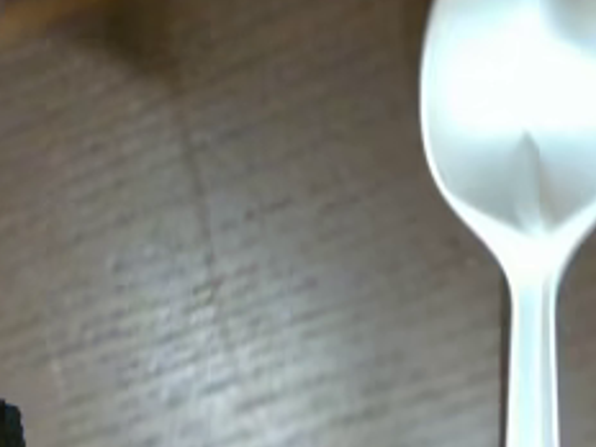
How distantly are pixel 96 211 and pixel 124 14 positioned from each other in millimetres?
36

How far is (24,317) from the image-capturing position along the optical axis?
163 mm

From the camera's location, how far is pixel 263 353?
0.532 ft

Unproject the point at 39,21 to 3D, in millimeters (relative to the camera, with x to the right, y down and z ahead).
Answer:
(-43, -34, 142)

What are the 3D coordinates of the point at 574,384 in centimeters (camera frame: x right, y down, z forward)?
(5.4, 3.1, 16.1)

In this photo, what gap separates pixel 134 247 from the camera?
6.15 inches

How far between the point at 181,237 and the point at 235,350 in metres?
0.025

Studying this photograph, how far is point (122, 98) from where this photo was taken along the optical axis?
0.480 feet

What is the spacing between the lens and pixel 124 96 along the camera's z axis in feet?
0.479

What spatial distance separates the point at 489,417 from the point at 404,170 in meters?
0.054

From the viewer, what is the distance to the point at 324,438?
16.8 centimetres

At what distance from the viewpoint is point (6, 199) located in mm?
154

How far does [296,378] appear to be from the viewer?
164 millimetres

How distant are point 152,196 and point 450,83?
0.187 feet

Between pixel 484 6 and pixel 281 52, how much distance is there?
3.5 centimetres

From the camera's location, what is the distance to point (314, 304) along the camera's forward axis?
15.8 cm

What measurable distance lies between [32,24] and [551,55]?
8.6 centimetres

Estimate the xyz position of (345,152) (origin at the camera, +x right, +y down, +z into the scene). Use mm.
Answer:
(9, -13, 147)

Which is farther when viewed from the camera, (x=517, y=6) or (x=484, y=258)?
(x=484, y=258)

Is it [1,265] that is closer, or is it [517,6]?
[517,6]

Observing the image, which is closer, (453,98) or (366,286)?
(453,98)
